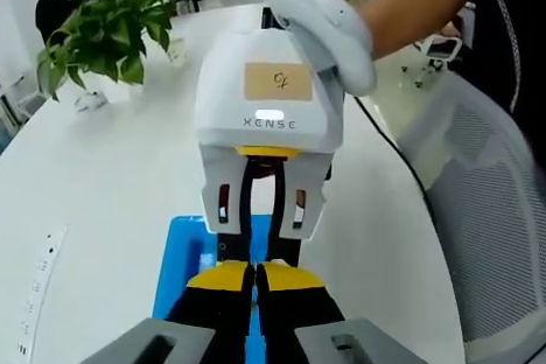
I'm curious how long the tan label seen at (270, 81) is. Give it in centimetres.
I make the tan label seen at (270, 81) about 2.5 cm.
